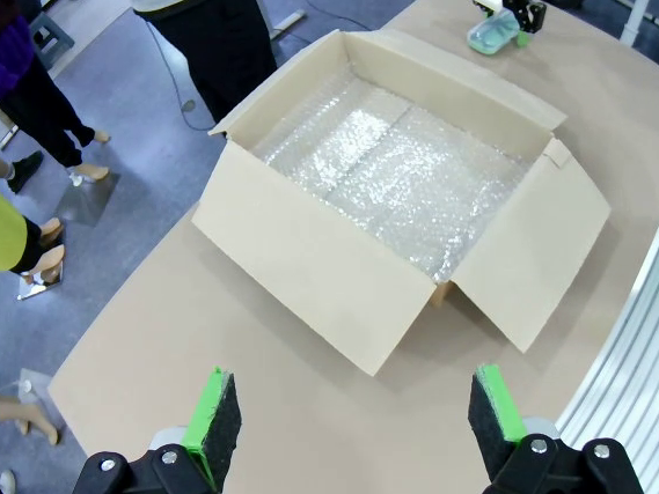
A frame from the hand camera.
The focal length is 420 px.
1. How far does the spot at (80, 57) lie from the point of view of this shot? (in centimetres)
Approximately 261.0 cm
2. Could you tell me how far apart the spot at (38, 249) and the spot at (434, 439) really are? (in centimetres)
Approximately 188.1 cm
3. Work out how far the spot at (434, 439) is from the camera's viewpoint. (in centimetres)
Approximately 44.6 cm
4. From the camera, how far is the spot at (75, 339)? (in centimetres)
Approximately 162.5 cm
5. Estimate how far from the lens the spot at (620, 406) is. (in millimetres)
Approximately 525 mm
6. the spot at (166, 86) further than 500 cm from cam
No
